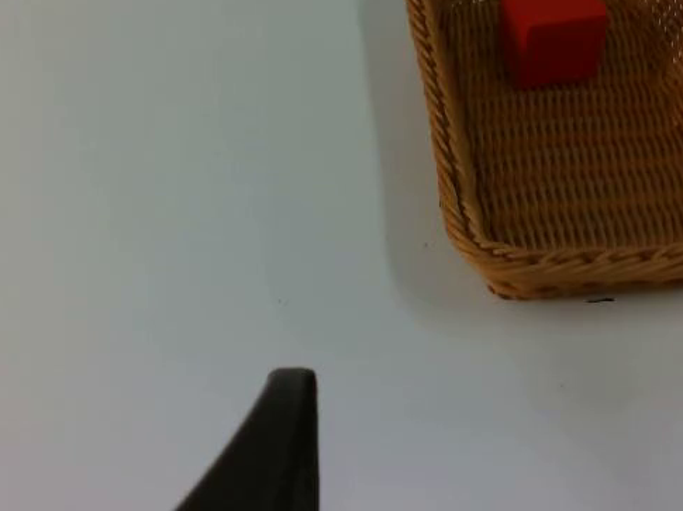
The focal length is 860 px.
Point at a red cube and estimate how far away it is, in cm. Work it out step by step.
Location: (552, 10)
Edge pixels: (501, 34), (606, 18)
Apparent span = sqrt((606 - 501)^2 + (34 - 18)^2) = 106 px
Physical span: about 6.1 cm
Depth = focal length * physical span / apparent span = 860 * 6.1 / 106 = 49.5 cm
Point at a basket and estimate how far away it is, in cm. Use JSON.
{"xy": [634, 176], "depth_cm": 48.6}
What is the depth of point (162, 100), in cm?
55.5
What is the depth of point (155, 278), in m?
0.466
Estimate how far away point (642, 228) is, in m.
0.464
